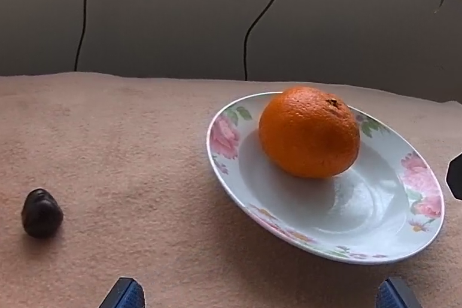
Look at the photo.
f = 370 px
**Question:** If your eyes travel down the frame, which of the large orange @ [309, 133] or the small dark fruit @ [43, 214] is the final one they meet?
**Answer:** the small dark fruit

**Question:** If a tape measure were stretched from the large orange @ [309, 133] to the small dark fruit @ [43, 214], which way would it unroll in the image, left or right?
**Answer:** left

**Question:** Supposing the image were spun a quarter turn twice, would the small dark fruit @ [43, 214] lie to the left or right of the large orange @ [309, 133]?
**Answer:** right

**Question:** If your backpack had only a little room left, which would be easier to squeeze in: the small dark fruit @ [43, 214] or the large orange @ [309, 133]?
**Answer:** the small dark fruit

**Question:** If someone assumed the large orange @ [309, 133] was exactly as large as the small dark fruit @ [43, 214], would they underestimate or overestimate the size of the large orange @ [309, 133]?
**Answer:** underestimate

